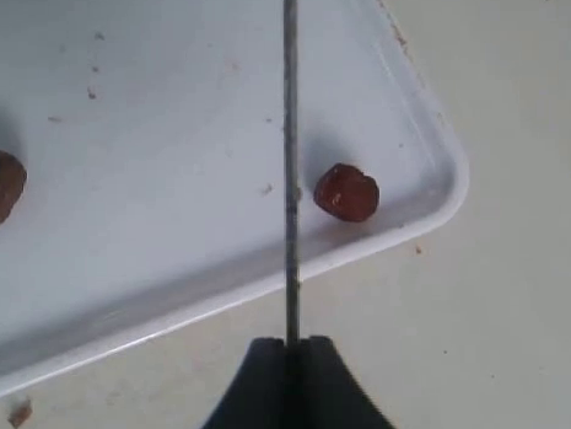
How far into the scene is the spot at pixel (565, 341), counting from the camera? Answer in centimetres. Reply in plain English.
Answer:
Roughly 25.5 cm.
Depth reading at the spot at pixel (108, 96)? Answer in centimetres. Reply in plain English.
Answer:
Close to 26.1 cm.
Depth to the spot at pixel (488, 338), please. Answer in centimetres. Reply in plain English.
Answer:
Approximately 25.1 cm.
Does the gap between the lens and the spot at pixel (440, 102) exceed 70 cm? Reply YES or NO.
Answer:
NO
From the camera, how far is the spot at pixel (388, 184)? Answer in centimetres. Reply in plain English.
Answer:
Its depth is about 26.7 cm.
How far does the camera sit from the spot at pixel (210, 188)? Answer in centimetres. Reply in plain English.
Answer:
It's 25.4 cm away.
What's the range from the camera to the spot at pixel (252, 108)? Answer in centimetres. Reply in plain English.
Answer:
About 26.9 cm.
